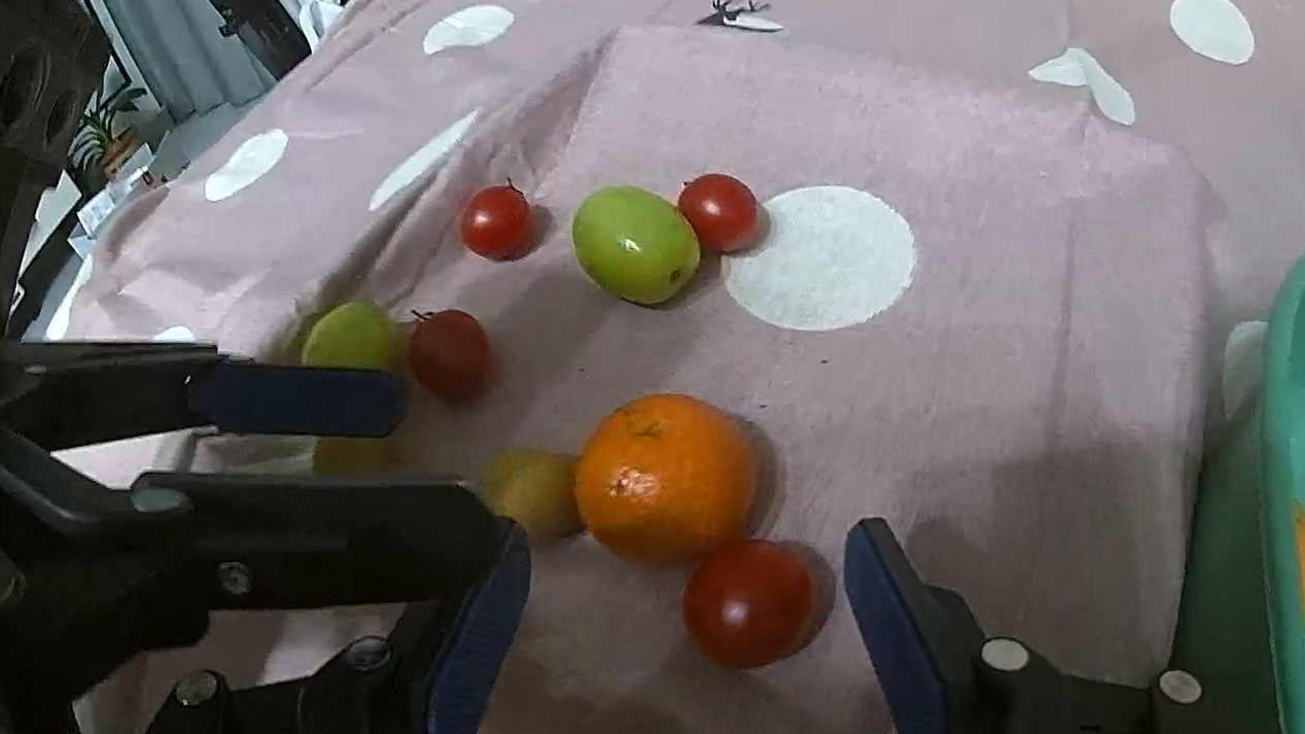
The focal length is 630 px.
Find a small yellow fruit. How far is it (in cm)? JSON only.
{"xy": [533, 490], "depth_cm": 15.7}
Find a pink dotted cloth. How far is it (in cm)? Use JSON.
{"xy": [1001, 273], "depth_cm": 19.3}
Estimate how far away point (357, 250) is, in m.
0.21
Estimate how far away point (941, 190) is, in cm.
22.3
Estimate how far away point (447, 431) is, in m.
0.19
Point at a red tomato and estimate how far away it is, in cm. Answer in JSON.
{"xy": [750, 604], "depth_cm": 12.8}
